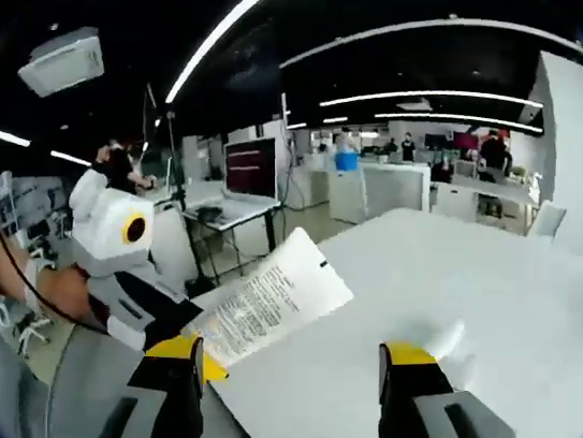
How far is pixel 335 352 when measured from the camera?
32.6 cm

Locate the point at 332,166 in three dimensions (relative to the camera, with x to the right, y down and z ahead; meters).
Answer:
(0.618, -0.798, 3.366)

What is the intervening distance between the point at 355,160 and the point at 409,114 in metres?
3.462

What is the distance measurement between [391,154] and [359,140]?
915mm

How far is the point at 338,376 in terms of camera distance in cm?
27.8

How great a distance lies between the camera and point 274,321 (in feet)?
0.457

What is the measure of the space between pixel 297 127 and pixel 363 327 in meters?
5.502

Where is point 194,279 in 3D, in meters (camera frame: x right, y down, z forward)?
(-0.825, 0.505, 1.763)

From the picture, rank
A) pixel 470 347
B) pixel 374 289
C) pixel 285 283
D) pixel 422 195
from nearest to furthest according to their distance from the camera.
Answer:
pixel 285 283 < pixel 470 347 < pixel 374 289 < pixel 422 195

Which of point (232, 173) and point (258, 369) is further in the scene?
point (232, 173)

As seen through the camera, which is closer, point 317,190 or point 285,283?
point 285,283

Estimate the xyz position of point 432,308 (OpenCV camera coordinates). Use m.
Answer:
(0.300, 0.183, 0.387)

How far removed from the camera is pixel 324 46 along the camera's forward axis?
8.766 ft

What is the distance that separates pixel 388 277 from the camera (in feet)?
1.738

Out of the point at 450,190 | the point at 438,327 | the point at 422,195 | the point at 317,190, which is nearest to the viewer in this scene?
the point at 438,327

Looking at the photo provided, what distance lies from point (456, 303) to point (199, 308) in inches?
19.85

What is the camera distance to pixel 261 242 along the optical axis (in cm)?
231.3

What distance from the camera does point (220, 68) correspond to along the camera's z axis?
745 mm

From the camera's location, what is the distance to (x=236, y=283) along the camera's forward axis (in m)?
0.568

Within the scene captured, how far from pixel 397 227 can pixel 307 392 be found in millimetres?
774

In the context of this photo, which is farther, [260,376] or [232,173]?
[232,173]

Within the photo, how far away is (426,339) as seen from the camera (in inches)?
12.20

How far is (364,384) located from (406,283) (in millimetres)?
306
